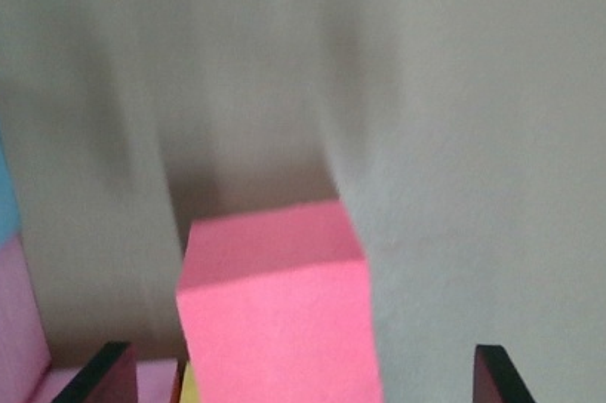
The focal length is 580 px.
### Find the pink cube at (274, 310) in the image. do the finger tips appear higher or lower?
In the image, the finger tips appear lower than the pink cube at (274, 310).

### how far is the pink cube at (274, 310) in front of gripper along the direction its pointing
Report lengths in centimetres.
Around 0.6 cm to go.

